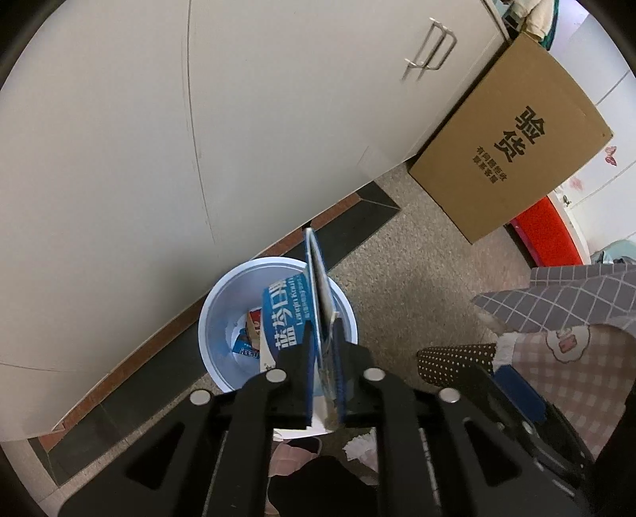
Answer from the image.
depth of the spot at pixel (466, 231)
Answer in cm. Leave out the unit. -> 92.9
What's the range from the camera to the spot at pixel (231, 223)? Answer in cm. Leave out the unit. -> 36.9
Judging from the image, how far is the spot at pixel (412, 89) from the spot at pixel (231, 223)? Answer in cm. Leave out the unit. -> 43.1
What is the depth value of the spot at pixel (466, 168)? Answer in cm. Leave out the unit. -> 76.6
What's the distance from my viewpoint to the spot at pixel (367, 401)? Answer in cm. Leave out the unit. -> 6.8
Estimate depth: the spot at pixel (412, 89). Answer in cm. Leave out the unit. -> 36.9
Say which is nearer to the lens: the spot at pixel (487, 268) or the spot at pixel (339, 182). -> spot at pixel (339, 182)
